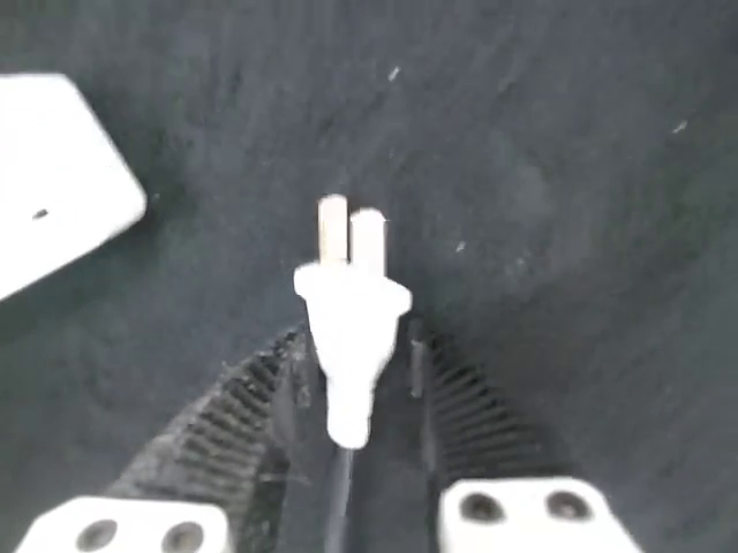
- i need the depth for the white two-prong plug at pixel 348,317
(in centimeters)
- 10.9 cm
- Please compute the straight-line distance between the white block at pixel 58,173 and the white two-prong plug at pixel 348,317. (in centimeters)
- 5.9 cm
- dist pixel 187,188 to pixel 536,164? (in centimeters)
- 7.1 cm
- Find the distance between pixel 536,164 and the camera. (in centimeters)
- 10.6 cm
